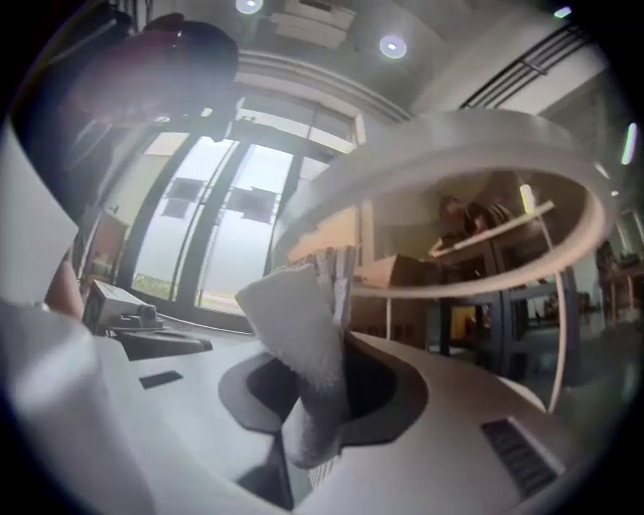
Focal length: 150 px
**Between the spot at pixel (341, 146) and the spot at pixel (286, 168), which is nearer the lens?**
The spot at pixel (286, 168)

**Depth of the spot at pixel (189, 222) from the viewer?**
1.22 m

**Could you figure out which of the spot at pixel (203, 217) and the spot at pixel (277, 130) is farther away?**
The spot at pixel (277, 130)

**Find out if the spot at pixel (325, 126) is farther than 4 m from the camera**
No

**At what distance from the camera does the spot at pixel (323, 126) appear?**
2.47 m

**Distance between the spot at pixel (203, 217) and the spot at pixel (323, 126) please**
2.80 m

